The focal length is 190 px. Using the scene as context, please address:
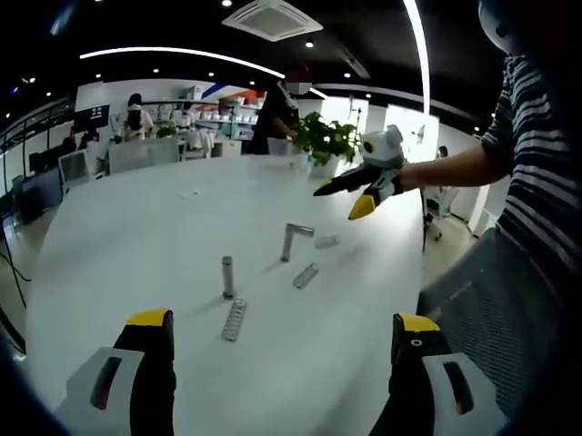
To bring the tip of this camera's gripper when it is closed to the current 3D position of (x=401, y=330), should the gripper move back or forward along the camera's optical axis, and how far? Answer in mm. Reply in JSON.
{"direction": "back", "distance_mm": 37}

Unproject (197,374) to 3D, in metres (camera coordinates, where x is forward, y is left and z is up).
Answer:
(0.120, 0.082, -0.135)

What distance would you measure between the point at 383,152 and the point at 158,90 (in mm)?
5331

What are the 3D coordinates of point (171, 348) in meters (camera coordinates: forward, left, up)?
(0.068, 0.058, -0.061)

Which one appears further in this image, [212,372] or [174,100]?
[174,100]

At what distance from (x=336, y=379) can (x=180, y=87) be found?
559.4cm

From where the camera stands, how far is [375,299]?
240 mm

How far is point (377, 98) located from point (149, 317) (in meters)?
5.946

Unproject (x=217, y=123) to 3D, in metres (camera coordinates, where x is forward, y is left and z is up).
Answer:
(4.074, 1.768, 2.542)

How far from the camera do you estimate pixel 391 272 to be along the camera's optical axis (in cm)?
29.9

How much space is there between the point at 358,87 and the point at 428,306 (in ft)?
18.455

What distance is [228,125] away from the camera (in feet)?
11.576

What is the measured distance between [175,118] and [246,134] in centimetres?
192.6

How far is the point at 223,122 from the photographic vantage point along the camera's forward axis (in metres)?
4.016

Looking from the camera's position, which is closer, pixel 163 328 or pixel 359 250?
pixel 163 328

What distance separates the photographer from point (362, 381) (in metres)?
0.131

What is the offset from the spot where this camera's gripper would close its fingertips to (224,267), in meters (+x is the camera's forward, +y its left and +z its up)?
(0.075, 0.071, 0.014)

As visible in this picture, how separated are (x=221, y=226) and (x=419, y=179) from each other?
0.397 m

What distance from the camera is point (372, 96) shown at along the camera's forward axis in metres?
4.140

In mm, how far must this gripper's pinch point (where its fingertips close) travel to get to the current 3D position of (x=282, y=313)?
102

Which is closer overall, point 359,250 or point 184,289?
point 184,289

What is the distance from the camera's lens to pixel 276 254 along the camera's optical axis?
311 mm

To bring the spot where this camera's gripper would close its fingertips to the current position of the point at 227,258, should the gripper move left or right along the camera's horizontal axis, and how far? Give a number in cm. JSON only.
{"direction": "left", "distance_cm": 6.8}

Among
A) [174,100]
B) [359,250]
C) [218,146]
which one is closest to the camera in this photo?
[359,250]

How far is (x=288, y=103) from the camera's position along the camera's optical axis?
1.333m

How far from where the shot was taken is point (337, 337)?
182 mm

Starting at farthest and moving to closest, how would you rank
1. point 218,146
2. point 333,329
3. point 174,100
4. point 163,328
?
1. point 174,100
2. point 218,146
3. point 333,329
4. point 163,328
